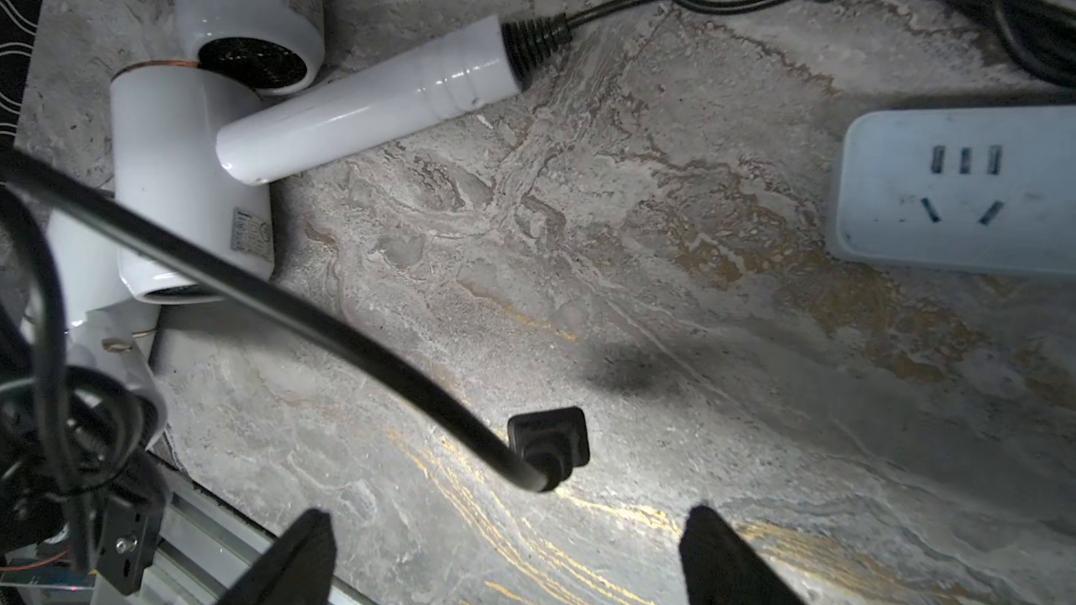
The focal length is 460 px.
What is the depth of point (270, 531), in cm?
27.2
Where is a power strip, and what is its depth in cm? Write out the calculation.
Location: (1037, 191)
Opposite edges: (1008, 108), (1008, 274)
Span in the image = 274 - 108 = 166 px
Physical span ≈ 4.6 cm
Depth = focal length × physical span / span in the image = 460 × 4.6 / 166 = 12.7 cm
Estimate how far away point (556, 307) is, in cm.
21.5
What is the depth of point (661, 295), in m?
0.20
